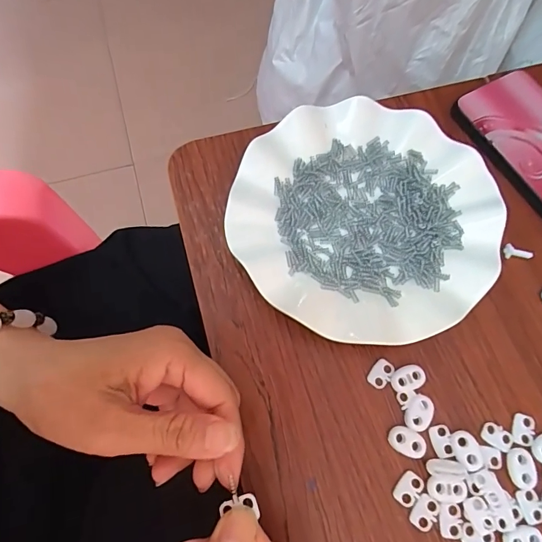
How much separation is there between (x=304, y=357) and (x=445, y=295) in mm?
103

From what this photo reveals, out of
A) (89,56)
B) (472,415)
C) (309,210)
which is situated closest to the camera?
(472,415)

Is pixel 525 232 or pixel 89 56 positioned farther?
pixel 89 56

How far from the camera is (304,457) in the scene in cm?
24.9

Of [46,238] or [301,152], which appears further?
[46,238]

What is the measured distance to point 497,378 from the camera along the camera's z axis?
0.269m

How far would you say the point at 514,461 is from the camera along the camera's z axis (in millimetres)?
246

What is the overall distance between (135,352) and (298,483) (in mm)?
128

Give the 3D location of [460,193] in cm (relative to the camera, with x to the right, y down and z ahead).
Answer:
(14.0, -5.7, 29.8)

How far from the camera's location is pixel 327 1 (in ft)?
2.053

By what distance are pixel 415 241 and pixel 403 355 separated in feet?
0.267

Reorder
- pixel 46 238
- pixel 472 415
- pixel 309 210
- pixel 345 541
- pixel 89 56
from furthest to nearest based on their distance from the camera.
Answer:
1. pixel 89 56
2. pixel 46 238
3. pixel 309 210
4. pixel 472 415
5. pixel 345 541

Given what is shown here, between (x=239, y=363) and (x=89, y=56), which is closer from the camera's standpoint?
(x=239, y=363)

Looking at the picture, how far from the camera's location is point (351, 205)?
0.303 m

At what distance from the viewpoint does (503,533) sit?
0.231 meters

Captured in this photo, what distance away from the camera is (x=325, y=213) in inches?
11.75

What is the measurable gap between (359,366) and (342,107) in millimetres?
197

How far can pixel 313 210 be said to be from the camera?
0.298 meters

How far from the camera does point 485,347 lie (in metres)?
0.276

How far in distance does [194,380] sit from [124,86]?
1592 mm

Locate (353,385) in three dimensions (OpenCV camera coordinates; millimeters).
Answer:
(54, 75, 264)

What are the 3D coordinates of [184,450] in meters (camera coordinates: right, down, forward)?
(-0.041, 0.084, 0.190)

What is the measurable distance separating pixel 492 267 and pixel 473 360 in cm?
6.4
